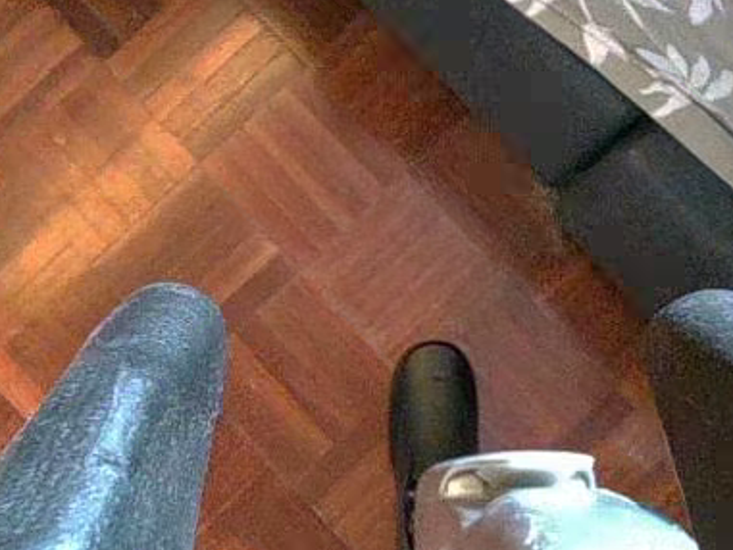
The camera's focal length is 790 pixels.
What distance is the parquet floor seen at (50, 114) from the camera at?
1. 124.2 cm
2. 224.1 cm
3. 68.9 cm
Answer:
3
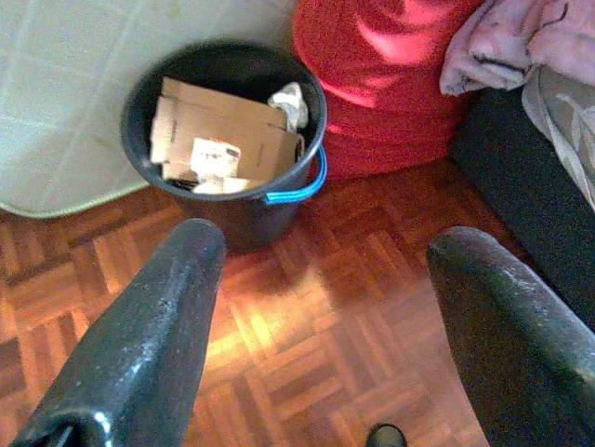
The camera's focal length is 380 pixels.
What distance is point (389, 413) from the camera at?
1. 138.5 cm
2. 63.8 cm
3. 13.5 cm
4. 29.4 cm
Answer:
2
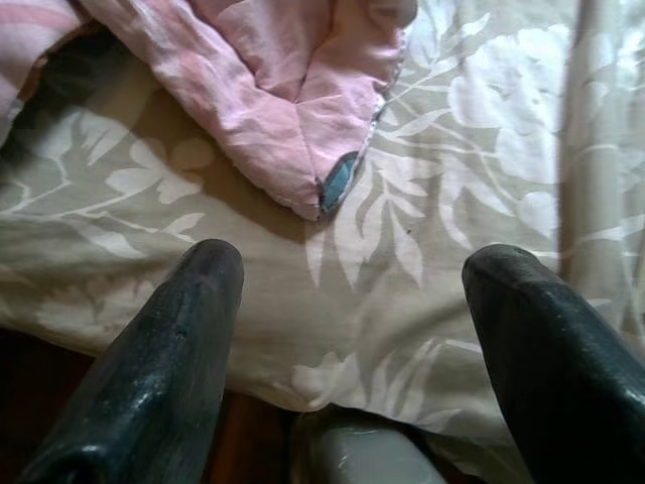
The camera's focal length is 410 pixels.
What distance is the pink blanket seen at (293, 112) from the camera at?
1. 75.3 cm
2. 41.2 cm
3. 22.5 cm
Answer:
3
